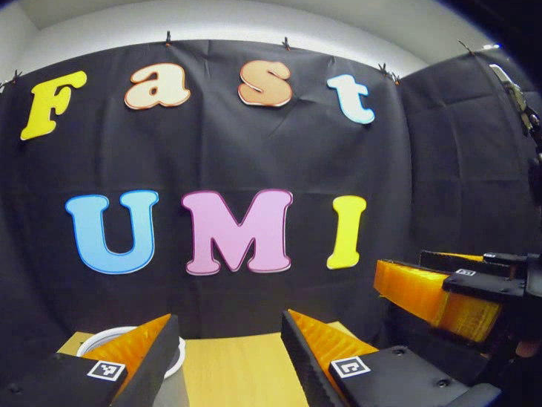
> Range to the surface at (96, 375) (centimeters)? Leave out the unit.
4.3
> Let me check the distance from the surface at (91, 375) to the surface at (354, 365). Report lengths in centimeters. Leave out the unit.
9.8
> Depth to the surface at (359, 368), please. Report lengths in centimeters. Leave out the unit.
6.2
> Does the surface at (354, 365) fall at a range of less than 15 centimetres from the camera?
yes
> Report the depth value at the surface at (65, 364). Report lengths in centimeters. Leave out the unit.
4.1
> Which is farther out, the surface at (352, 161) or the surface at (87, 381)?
surface at (352, 161)
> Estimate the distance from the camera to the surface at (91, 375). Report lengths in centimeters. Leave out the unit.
4.2
